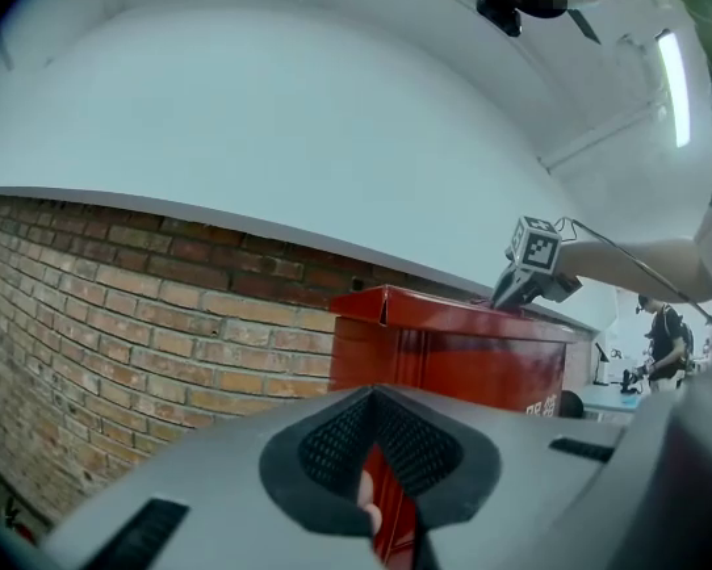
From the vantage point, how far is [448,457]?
53mm

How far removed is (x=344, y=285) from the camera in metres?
0.546

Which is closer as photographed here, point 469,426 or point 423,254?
point 469,426

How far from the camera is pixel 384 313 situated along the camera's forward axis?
0.366 feet

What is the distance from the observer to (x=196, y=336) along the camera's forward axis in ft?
1.318

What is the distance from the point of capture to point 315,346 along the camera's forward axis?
49.3 cm

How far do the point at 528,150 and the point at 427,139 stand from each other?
4.517ft

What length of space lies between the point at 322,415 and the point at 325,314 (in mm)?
445

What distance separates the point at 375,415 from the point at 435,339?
6.8cm

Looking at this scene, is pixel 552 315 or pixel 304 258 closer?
pixel 304 258

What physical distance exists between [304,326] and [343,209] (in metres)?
0.299

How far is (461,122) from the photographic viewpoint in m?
0.720

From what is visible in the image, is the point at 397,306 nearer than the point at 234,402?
Yes

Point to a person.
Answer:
(669, 338)

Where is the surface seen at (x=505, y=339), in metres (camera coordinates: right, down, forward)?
(0.129, 0.048, 0.142)

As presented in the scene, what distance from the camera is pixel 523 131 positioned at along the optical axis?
1.194 m

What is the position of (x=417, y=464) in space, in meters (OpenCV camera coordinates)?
(0.025, 0.079, 0.066)

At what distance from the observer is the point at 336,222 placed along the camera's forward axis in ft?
1.349
